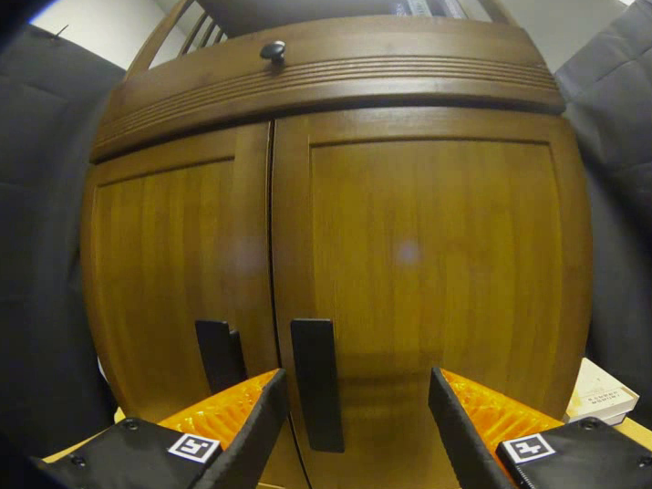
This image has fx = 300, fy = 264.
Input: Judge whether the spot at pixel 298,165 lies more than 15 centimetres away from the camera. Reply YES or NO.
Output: YES
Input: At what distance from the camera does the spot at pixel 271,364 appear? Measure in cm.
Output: 23.5
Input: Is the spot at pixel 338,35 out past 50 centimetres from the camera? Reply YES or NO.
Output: NO
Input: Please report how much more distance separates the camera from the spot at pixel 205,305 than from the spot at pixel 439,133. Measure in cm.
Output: 4.5
